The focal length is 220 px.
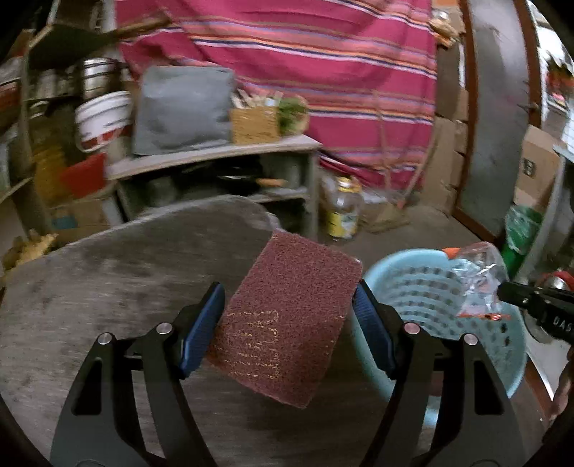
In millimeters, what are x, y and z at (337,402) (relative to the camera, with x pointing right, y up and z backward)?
(40, -139, -135)

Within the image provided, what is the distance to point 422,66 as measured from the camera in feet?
3.03

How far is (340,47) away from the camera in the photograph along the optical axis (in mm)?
843

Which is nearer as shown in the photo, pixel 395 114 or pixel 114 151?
pixel 114 151

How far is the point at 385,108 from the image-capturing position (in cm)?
107.6

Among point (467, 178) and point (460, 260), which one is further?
point (467, 178)

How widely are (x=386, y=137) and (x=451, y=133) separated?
574mm

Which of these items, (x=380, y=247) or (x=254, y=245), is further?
(x=380, y=247)

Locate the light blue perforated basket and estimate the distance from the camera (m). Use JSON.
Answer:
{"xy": [448, 316], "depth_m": 0.285}

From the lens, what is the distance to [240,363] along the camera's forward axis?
9.0 centimetres

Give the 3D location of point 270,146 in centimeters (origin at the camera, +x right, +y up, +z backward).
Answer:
(-5.4, 26.9, -68.8)

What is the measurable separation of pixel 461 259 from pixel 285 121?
2.651 feet

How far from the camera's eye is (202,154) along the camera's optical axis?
666 mm

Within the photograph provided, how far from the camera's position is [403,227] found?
4.106 ft

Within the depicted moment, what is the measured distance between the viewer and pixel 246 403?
0.14 m

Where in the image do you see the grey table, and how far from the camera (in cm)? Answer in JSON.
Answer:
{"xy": [118, 273], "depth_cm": 27.2}

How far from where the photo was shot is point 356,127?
111.0 centimetres

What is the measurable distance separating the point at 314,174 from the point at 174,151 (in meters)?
0.55

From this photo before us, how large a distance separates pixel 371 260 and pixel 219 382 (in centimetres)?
98.9
